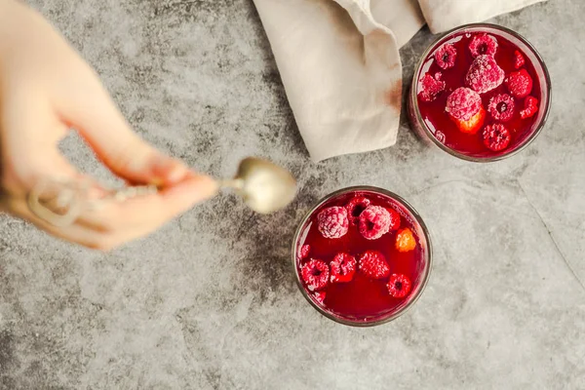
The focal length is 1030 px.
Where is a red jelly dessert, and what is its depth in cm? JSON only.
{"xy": [363, 257], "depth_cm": 56.3}
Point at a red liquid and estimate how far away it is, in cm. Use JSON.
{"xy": [362, 286], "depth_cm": 56.7}
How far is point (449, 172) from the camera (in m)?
0.60
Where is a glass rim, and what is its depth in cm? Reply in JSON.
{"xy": [423, 277], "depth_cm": 56.6}
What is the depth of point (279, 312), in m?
0.59
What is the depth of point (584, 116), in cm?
59.6
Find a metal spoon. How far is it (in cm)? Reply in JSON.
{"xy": [246, 184], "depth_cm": 61.1}
